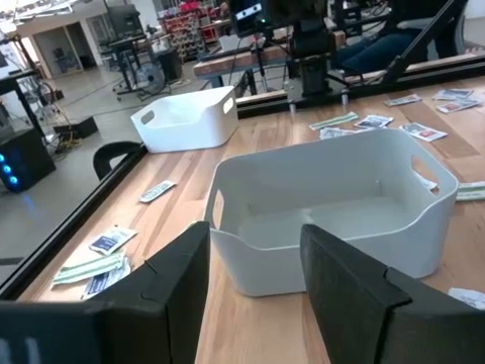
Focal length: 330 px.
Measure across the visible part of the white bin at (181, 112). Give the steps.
True span ~ 20.9 cm
Edge pixels: (137, 130), (237, 114)
Span in pixels = sqrt((237 - 137)**2 + (130 - 114)**2) = 101 px
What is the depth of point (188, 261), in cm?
7.6
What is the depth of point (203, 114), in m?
0.604
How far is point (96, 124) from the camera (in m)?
3.774
